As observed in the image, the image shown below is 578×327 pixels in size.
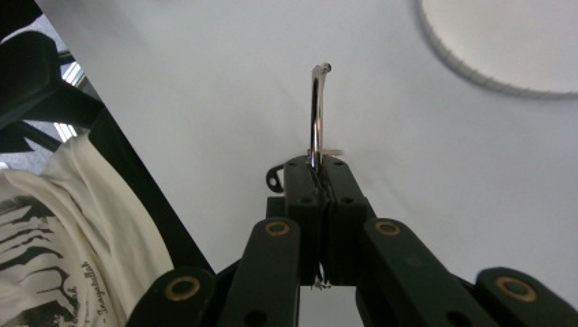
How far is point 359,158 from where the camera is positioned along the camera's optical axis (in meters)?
0.22

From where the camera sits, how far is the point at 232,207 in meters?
0.26

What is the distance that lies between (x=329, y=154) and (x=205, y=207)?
0.13m

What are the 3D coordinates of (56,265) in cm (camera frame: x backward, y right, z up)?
(-33.9, -26.7, -11.8)

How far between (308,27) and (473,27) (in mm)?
116

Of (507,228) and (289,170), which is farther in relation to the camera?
(507,228)

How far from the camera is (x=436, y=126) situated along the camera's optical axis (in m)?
0.20

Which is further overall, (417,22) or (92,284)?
(92,284)

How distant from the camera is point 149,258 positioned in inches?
14.63

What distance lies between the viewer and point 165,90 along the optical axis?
0.949ft

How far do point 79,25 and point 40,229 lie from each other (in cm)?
24.7

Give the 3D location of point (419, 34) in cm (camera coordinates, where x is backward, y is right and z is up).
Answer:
(-20.8, 9.2, 9.1)

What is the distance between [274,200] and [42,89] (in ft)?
1.47

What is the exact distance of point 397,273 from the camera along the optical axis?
0.06 m

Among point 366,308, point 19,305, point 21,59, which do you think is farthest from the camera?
point 21,59

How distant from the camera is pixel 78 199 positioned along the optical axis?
383mm

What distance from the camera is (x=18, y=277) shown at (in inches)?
12.68
